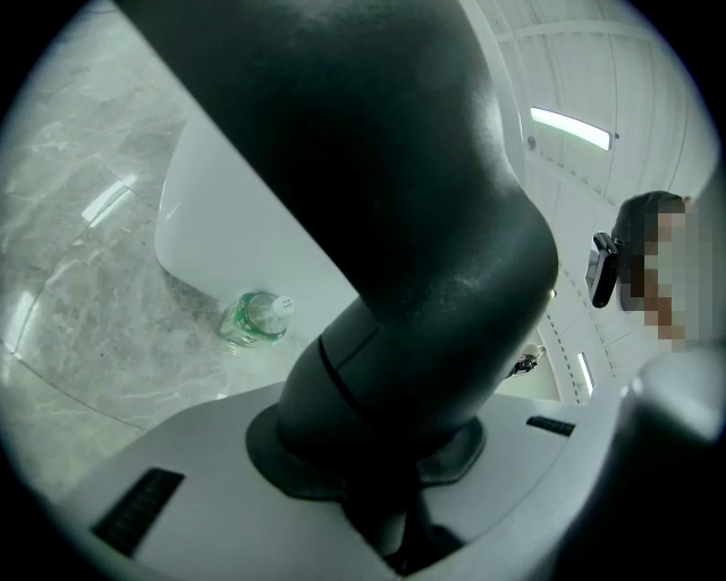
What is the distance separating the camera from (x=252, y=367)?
337 mm

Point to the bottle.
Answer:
(255, 317)

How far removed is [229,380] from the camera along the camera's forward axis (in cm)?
28.3
